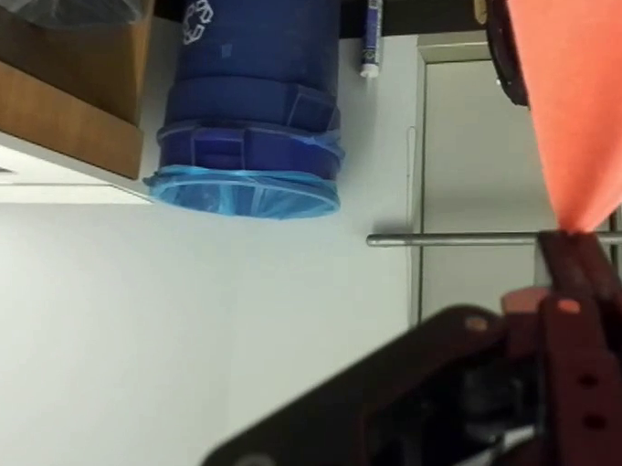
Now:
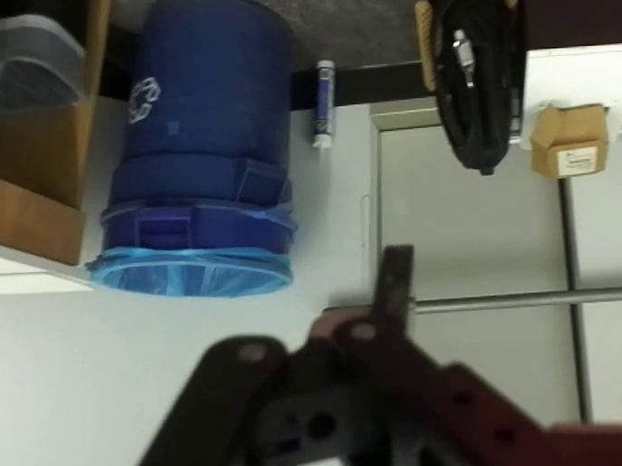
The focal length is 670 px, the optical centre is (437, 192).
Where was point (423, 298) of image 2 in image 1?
[466, 230]
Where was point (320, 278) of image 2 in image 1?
[365, 205]
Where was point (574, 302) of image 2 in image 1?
[616, 243]
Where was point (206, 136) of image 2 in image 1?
[258, 60]
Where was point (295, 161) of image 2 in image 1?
[343, 89]
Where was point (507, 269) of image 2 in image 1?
[547, 207]
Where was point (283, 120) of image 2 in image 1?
[332, 47]
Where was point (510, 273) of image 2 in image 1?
[549, 211]
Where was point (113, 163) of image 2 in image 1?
[167, 83]
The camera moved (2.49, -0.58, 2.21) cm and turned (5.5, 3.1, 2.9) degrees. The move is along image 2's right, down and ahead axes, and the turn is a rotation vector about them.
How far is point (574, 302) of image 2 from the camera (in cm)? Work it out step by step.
Match in image 1: (616, 243)
Lens distortion: small
Corrected for the turn = (616, 243) rotated by (-5.5, -3.1, -2.9) degrees = (583, 299)
Parallax in x = 583 - 574 = 9 px, too small to triangulate
Depth ~ 232.2 cm
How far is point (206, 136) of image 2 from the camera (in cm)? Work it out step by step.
Match in image 1: (258, 60)
Lens distortion: small
Corrected for the turn = (258, 60) rotated by (-5.5, -3.1, -2.9) degrees = (216, 134)
Parallax in x = 216 - 206 = 10 px
Pixels from centre = 216 - 437 = -221 px
Depth = (focal length * move right - pixels from centre * move ahead) / parallax = (670 * 2.49 - (-221) * 2.21) / 10 = (1668.3 - (-488.41)) / 10 = 2156.71 / 10 = 215.7 cm
